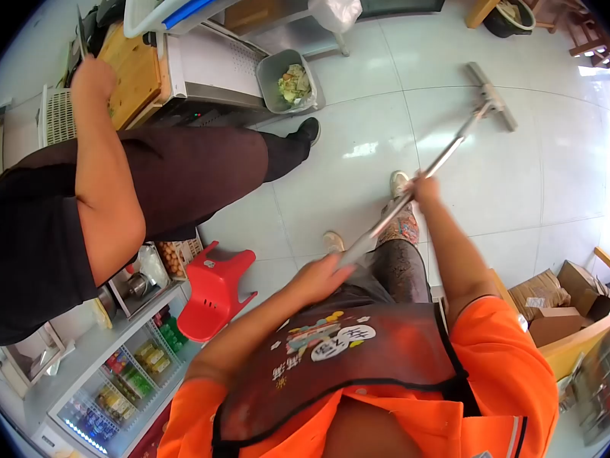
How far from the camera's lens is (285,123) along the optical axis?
1.136 meters

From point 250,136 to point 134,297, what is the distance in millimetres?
1345

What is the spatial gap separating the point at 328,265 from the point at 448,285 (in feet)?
0.741

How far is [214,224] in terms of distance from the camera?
1494 millimetres

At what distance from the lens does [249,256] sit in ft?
4.474

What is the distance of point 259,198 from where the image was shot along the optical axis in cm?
136.0

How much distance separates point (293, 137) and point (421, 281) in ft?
2.599

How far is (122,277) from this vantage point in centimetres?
113.9

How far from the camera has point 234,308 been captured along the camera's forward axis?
4.372ft

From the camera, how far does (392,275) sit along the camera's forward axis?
22.11 inches

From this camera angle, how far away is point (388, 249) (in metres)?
0.638

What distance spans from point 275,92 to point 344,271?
0.836 m

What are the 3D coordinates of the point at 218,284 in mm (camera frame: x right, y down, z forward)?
(-512, 321, 1285)

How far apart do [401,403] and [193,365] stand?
326mm

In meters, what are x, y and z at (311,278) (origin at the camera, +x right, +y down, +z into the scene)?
(0.011, 0.090, 0.422)

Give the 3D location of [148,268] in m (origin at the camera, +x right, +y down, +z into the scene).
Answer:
(-1.020, 0.240, 1.260)

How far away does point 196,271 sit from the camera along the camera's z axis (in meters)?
1.294
